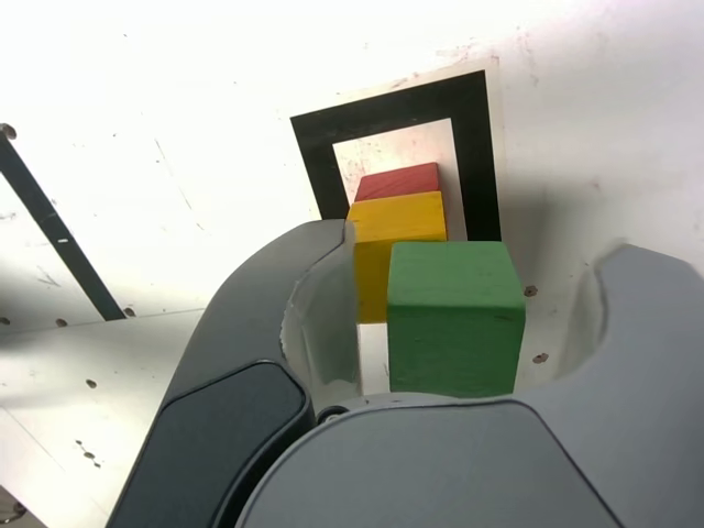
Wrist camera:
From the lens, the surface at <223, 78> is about 21.5 cm away.
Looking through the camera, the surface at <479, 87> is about 20.0 cm away.
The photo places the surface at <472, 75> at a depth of 19.8 cm.
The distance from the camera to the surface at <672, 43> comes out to 18.1 cm.
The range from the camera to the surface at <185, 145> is 23.7 cm.
